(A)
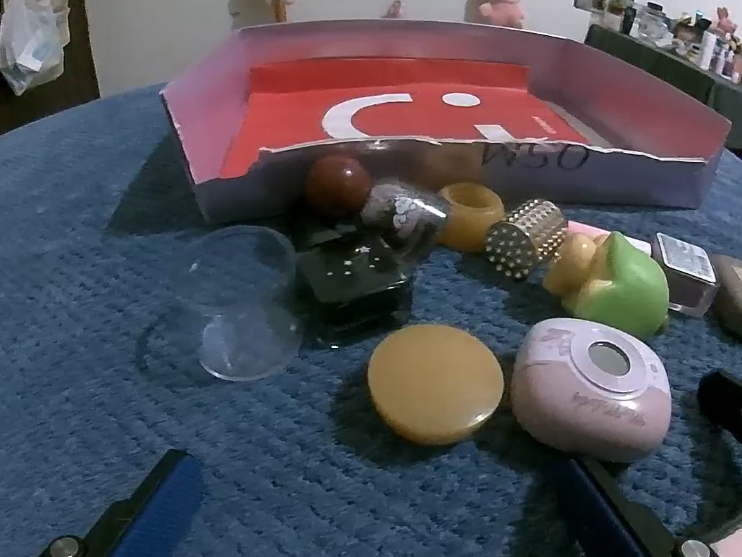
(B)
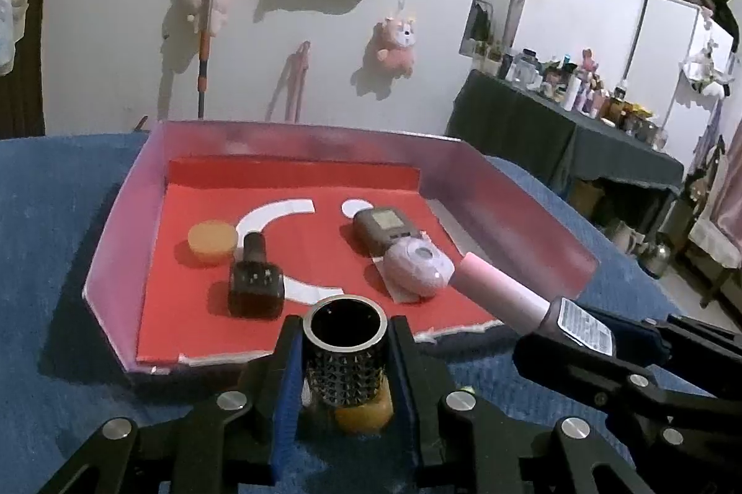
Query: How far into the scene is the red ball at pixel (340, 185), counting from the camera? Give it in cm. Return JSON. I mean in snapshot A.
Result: {"estimate_cm": 15.6}
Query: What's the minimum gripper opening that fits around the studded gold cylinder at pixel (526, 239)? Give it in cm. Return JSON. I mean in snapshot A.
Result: {"estimate_cm": 2.4}
